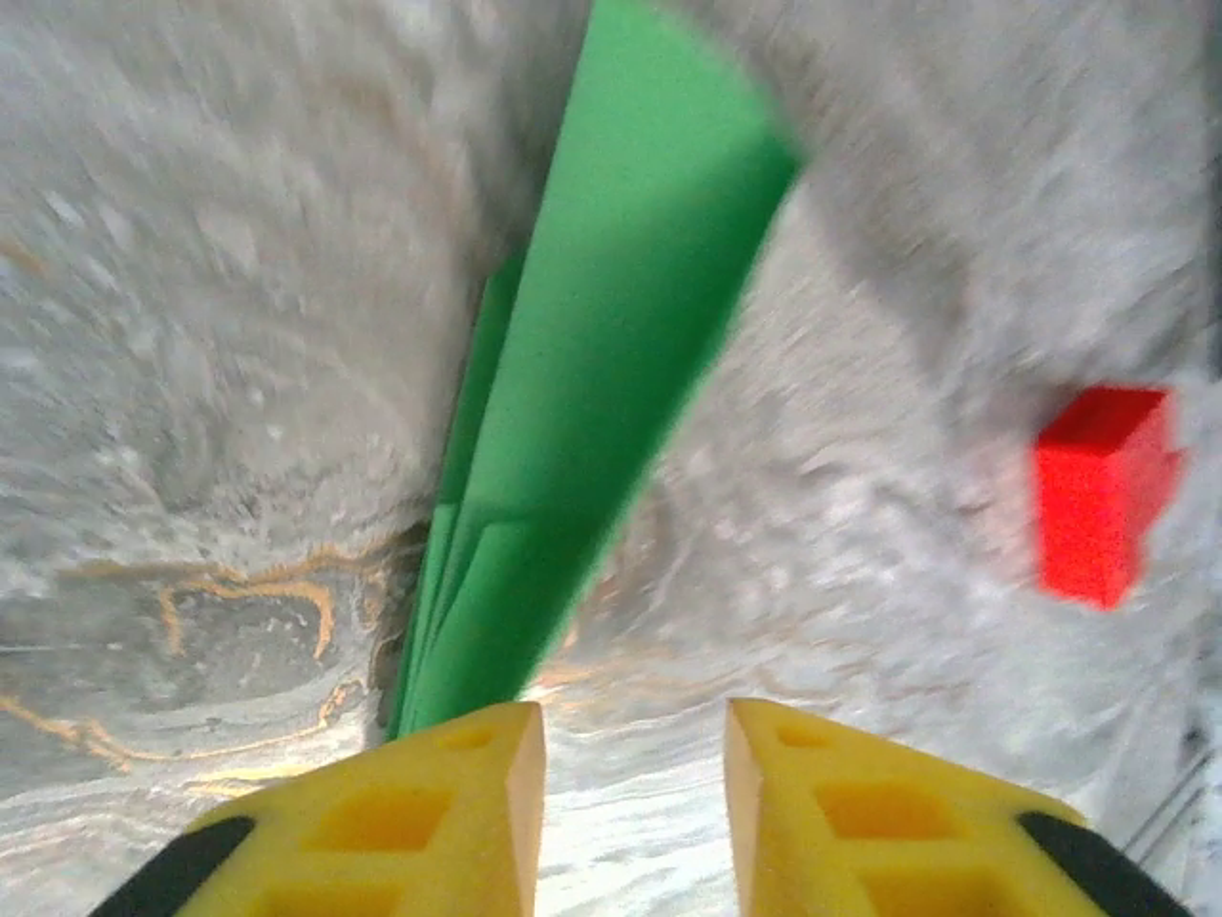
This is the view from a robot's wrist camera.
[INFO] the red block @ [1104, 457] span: 9.7 centimeters.
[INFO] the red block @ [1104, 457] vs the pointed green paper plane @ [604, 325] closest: The pointed green paper plane.
